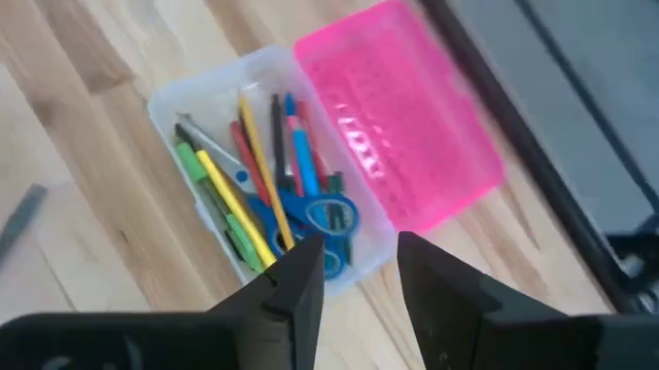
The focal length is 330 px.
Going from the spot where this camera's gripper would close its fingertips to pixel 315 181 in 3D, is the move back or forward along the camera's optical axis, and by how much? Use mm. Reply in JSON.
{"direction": "forward", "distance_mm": 193}

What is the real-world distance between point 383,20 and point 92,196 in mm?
324

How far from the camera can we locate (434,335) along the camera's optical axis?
3.11 inches

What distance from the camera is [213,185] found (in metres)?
0.28

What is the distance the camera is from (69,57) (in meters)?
0.29

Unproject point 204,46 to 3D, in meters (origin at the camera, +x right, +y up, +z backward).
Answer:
(-0.121, 0.136, -0.322)

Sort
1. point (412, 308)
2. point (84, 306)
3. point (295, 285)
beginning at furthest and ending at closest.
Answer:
point (84, 306), point (412, 308), point (295, 285)

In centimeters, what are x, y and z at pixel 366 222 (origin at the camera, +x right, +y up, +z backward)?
(3.5, -3.4, -32.5)

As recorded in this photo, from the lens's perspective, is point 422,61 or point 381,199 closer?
point 381,199

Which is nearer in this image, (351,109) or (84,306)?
(84,306)

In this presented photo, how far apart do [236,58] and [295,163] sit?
0.402ft

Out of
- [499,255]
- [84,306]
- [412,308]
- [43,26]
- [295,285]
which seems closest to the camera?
[295,285]

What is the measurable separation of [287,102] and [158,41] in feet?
0.44

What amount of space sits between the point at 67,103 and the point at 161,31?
0.10m

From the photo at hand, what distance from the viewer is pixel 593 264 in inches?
15.09

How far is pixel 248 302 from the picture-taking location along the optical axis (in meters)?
0.06

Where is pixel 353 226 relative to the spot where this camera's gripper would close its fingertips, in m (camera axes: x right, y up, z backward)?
(0.010, -0.015, -0.180)

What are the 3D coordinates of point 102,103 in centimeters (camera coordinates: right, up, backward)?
(-19.8, 7.3, -29.0)

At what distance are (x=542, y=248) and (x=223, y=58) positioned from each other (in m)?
0.40

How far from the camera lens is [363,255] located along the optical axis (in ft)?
1.03

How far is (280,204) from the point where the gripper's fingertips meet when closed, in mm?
179

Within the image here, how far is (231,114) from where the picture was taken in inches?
12.32

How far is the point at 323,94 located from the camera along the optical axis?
0.34 m

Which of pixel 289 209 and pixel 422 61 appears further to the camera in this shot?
pixel 422 61

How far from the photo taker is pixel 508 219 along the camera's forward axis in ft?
1.22

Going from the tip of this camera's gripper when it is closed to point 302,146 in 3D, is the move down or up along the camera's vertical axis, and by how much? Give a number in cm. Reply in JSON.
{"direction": "up", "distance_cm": 5.5}

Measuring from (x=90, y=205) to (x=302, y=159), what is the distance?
7.04 inches
